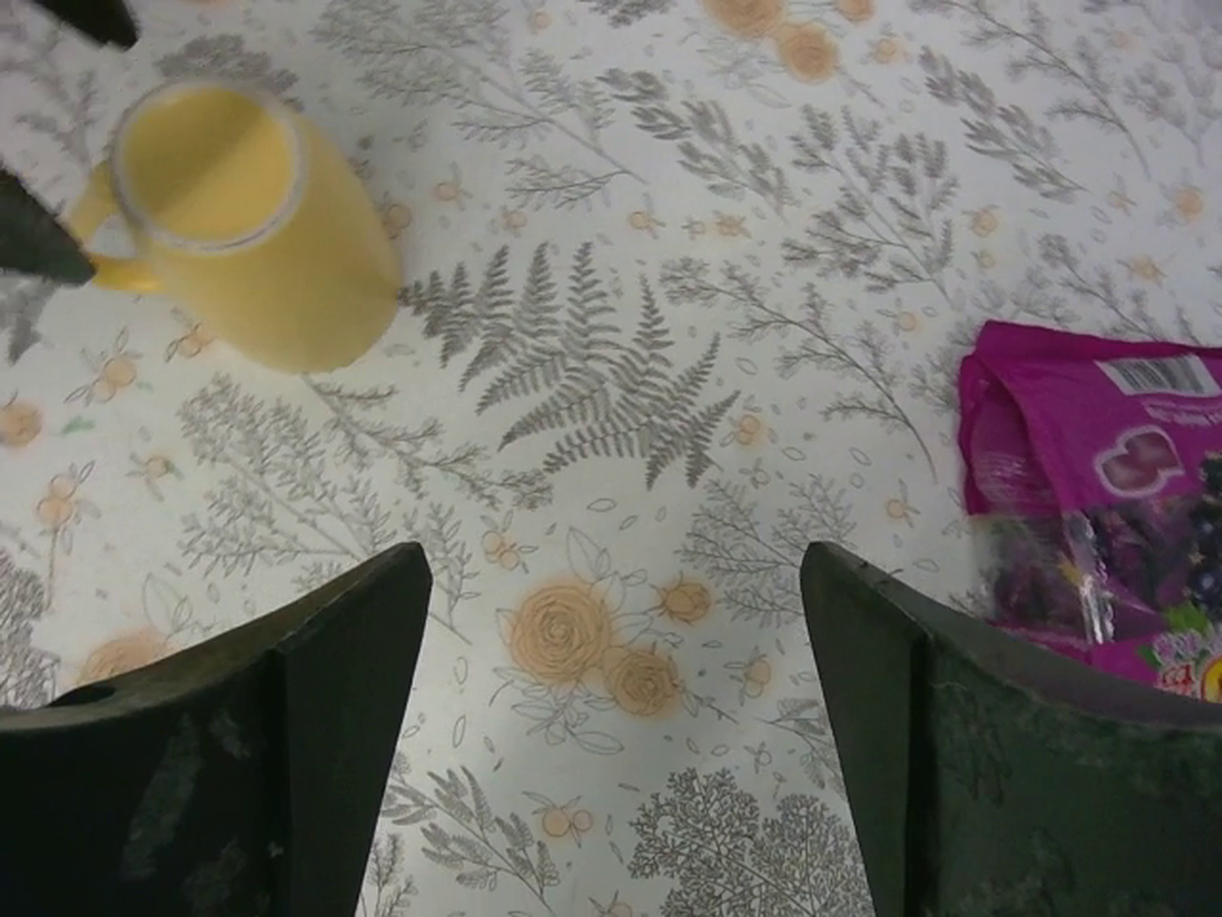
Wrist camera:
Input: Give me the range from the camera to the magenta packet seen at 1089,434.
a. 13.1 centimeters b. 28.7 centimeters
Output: b. 28.7 centimeters
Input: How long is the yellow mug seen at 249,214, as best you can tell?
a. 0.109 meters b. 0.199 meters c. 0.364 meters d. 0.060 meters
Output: a. 0.109 meters
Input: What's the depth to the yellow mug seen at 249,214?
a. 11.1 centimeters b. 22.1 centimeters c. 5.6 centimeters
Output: b. 22.1 centimeters
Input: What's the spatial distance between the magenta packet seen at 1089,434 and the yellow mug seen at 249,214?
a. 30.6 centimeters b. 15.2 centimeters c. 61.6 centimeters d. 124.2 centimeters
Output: a. 30.6 centimeters
